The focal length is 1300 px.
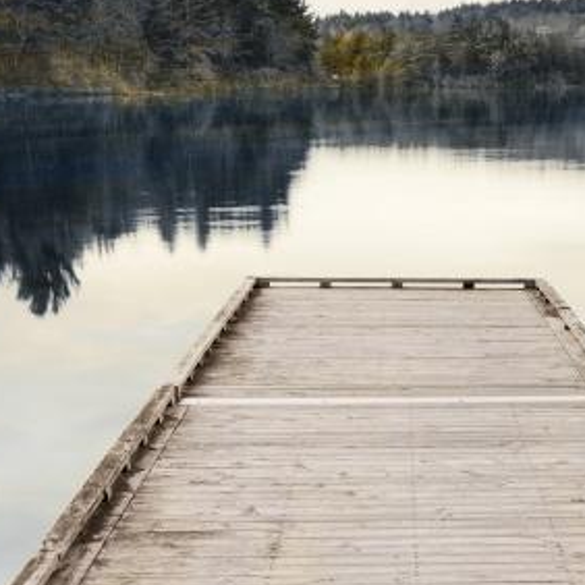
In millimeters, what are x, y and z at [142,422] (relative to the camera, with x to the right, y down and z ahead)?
(-1285, 1114, 11188)

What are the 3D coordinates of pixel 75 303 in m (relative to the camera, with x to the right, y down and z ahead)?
(-4.15, 0.23, 25.36)

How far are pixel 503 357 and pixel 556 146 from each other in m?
54.5

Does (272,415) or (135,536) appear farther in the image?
(272,415)

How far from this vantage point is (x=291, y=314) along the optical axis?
17.7m

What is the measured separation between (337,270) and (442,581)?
74.1 feet

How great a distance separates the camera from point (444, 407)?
12114 mm

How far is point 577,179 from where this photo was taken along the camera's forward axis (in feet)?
159

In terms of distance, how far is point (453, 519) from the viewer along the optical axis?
8895mm

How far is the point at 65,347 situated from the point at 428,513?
13194 millimetres

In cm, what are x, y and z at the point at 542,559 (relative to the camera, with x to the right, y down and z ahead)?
(159, 170, 809)

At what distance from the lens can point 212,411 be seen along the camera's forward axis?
1217cm

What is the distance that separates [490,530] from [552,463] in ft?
5.53

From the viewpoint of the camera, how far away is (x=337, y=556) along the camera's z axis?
8.28 metres

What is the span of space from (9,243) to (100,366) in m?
13.4

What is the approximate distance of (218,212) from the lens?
130 feet

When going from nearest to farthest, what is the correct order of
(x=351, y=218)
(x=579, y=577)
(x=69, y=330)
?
(x=579, y=577)
(x=69, y=330)
(x=351, y=218)

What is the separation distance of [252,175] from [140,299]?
25.7m

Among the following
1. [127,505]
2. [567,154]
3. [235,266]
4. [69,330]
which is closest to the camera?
[127,505]

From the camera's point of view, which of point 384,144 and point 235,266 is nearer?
point 235,266

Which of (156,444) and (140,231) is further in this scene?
(140,231)

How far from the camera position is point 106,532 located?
347 inches

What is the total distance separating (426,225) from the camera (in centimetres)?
3755
